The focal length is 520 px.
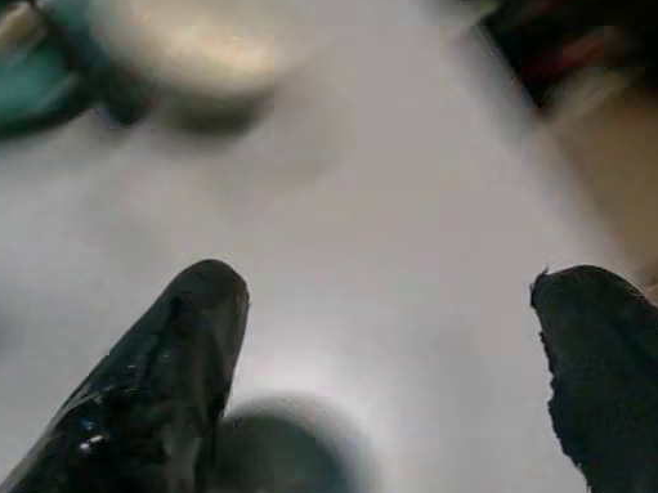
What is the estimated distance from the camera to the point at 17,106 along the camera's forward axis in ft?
1.135

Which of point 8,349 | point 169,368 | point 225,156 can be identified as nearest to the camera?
point 169,368

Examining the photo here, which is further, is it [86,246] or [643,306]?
[86,246]

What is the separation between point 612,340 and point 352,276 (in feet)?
0.952

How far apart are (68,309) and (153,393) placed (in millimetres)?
247

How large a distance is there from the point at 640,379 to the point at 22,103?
384mm

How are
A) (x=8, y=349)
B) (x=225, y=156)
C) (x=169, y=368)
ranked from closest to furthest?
1. (x=169, y=368)
2. (x=8, y=349)
3. (x=225, y=156)

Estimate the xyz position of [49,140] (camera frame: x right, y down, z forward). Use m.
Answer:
(-0.178, -0.067, 0.344)

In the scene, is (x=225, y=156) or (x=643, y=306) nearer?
(x=643, y=306)

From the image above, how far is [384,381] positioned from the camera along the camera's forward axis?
0.319m

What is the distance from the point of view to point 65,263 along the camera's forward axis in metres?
0.299

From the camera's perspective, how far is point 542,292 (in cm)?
9.7

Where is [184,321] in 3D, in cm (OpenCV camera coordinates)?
(-2.0, 1.0, 7.2)

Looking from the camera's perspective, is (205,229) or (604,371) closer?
(604,371)

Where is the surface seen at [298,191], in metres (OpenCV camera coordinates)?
(-0.023, -0.041, 0.390)

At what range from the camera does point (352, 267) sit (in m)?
0.366

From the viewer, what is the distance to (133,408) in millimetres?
63

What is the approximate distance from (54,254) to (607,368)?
298 mm

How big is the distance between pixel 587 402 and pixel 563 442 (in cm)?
1.2

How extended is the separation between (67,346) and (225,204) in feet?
0.441

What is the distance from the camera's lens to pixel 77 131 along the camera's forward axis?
1.163 ft

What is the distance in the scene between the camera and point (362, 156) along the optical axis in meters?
0.437

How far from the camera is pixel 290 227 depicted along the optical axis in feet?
1.206
